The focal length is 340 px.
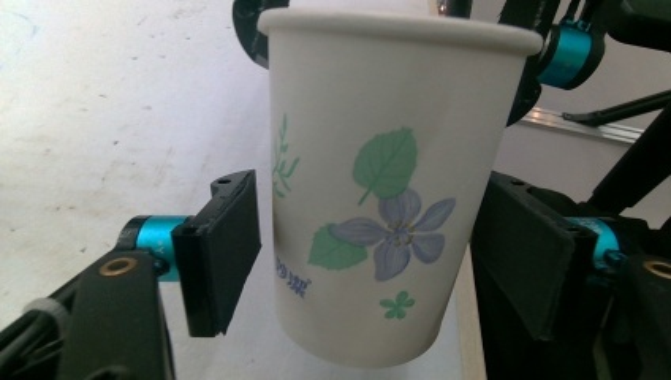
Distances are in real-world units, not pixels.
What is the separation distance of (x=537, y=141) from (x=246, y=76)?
3.550 ft

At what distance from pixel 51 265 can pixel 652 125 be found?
540 mm

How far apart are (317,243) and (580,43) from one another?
3.45 inches

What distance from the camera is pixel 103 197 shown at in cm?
18.2

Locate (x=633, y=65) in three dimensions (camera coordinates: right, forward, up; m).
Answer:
(1.071, 1.225, 0.445)

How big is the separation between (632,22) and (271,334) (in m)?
0.331

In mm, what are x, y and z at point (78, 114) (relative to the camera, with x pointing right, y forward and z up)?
(-161, 213, 47)

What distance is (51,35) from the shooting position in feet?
0.833

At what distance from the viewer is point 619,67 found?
1.236m

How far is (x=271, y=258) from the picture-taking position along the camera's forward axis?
171 millimetres

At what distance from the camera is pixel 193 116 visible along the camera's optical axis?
0.723 ft

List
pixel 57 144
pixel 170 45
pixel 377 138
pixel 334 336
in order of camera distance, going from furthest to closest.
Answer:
pixel 170 45
pixel 57 144
pixel 334 336
pixel 377 138

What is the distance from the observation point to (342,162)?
6.8 centimetres

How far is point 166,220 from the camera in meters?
0.082

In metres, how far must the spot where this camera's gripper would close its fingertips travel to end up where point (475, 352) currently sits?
0.094

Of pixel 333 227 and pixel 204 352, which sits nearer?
pixel 333 227

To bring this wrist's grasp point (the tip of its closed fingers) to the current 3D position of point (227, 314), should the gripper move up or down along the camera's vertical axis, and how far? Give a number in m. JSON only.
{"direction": "down", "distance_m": 0.023}

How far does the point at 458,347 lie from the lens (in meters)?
0.155

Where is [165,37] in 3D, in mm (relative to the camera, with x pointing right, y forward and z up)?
(-132, 265, 118)

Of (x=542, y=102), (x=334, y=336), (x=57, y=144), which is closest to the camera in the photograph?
(x=334, y=336)

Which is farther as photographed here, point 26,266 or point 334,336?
point 26,266

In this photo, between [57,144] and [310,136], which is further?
[57,144]

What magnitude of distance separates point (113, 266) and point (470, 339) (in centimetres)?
14.9

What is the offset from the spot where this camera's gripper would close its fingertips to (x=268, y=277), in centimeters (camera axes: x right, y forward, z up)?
(-4.2, 5.2, -3.5)

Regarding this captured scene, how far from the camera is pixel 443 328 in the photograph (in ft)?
0.522

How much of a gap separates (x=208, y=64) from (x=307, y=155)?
21.7 cm

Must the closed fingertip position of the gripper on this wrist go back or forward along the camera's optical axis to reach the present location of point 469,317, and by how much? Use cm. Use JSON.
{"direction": "forward", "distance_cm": 4.9}
